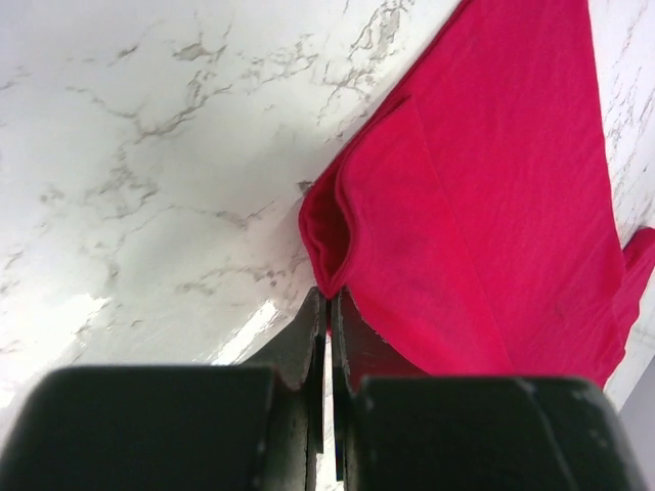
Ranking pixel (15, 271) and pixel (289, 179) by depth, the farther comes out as pixel (289, 179).
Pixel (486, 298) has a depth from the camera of 31.7 cm.
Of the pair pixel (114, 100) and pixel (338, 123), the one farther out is pixel (338, 123).
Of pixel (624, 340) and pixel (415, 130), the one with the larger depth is pixel (624, 340).
